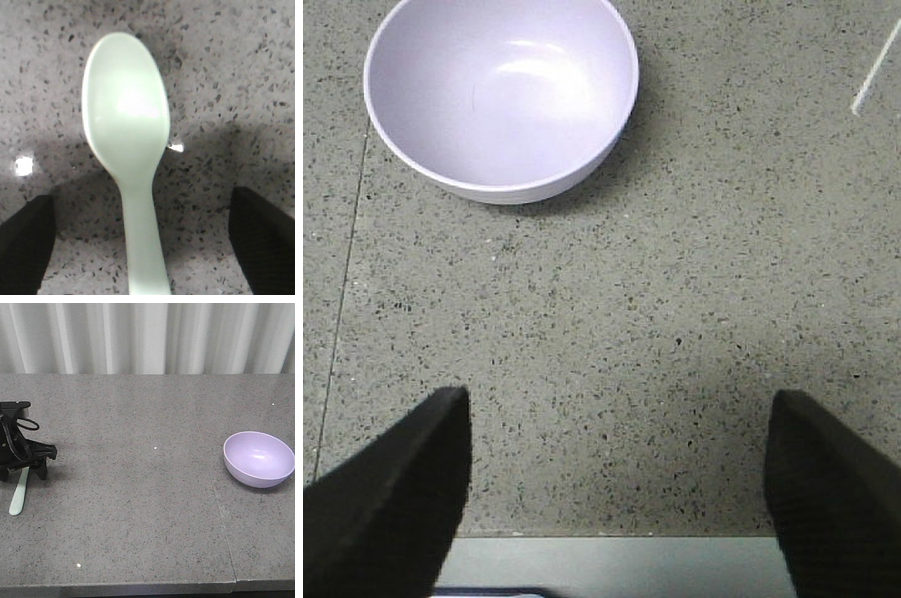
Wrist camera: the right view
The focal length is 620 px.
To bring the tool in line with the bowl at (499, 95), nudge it left.
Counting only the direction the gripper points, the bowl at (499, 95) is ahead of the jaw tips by 0.264 m.
